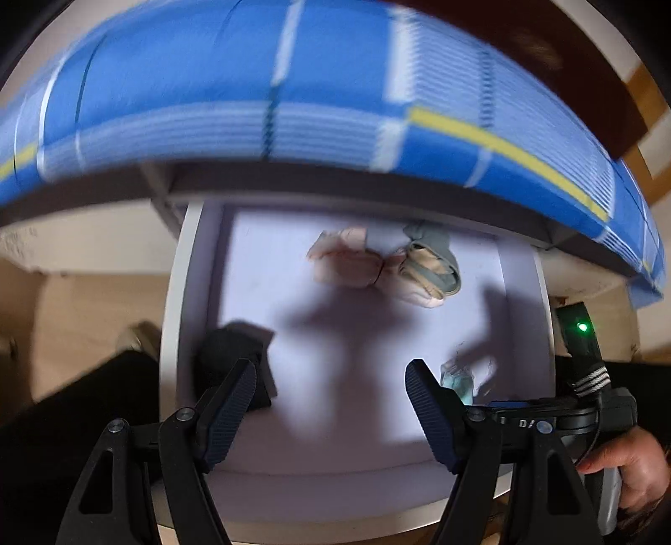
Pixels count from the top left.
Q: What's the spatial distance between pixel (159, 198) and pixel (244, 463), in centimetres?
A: About 29.2 cm
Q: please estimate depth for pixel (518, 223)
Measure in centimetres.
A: About 25.4 cm
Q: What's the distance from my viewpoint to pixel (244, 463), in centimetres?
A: About 23.5 cm
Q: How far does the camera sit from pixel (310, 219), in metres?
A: About 0.333 m
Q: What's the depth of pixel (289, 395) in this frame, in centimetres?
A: About 26.8 cm
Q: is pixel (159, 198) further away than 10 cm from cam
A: Yes
